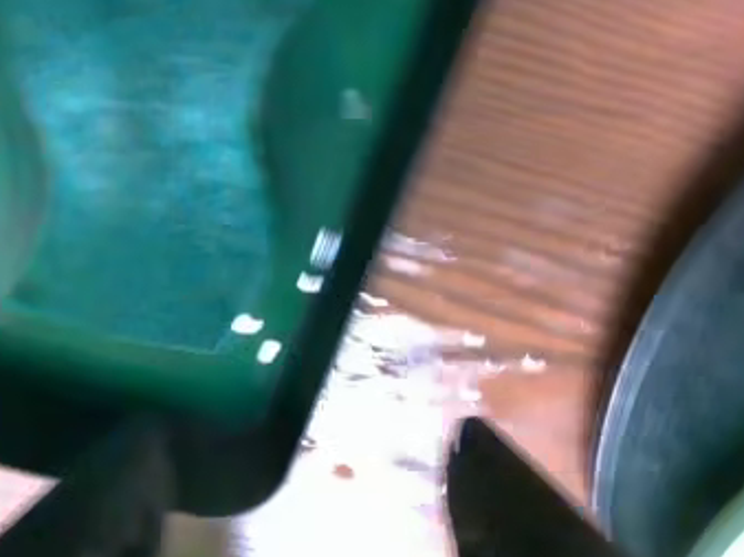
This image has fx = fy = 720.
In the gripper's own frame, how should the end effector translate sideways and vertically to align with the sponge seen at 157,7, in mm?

36mm left and 37mm up

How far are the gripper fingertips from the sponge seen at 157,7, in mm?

119mm

